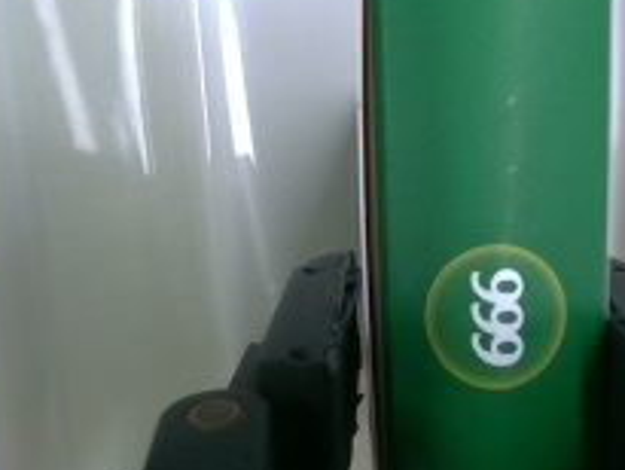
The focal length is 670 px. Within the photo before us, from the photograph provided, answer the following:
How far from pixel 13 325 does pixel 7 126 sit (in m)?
0.063

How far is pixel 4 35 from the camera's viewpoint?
22.1cm

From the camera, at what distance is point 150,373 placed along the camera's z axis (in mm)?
227

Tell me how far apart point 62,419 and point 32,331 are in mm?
31

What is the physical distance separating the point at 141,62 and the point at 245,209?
55 mm

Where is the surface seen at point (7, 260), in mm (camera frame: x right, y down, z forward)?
(-96, 9, 227)

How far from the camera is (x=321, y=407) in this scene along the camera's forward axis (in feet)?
0.249

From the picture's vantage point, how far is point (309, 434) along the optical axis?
0.076 metres

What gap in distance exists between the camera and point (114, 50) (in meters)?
0.219

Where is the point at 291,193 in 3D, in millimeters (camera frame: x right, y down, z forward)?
(-6, -13, 219)

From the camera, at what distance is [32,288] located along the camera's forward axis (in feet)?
0.745

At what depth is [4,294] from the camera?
0.228 m

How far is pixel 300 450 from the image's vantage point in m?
0.077

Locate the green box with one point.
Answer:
[495,135]

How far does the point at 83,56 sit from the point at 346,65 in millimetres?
81

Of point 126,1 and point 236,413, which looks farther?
point 126,1
